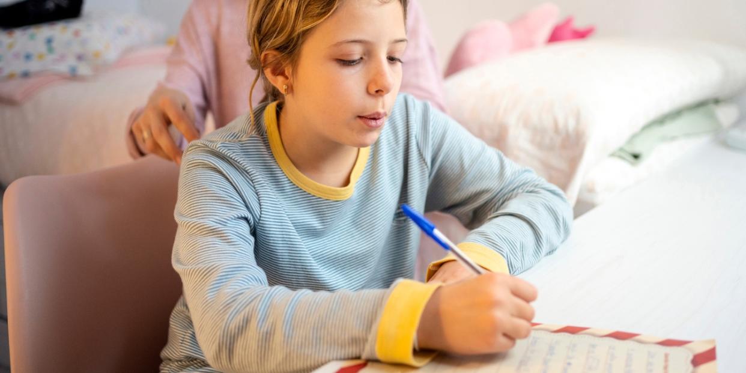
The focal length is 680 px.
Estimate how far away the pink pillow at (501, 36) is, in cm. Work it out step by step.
Endpoints: (451, 54), (558, 18)
Actual span: about 26.7 cm
Span in pixels = sqrt((558 - 451)^2 + (54 - 18)^2) = 113 px
Depth = focal length * actual span / span in pixels = 680 * 26.7 / 113 = 160.7 cm
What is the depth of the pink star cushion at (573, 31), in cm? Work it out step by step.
Endpoints: (549, 35), (595, 29)
Actual span: about 11.3 cm
Span in pixels = sqrt((595 - 549)^2 + (35 - 29)^2) = 46 px
Depth = focal length * actual span / span in pixels = 680 * 11.3 / 46 = 167.0 cm
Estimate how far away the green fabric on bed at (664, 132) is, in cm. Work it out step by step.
Endpoints: (611, 156), (716, 112)
Actual span: about 20.9 cm
Span in pixels = sqrt((716 - 611)^2 + (156 - 112)^2) = 114 px
Depth = focal length * actual span / span in pixels = 680 * 20.9 / 114 = 124.7 cm
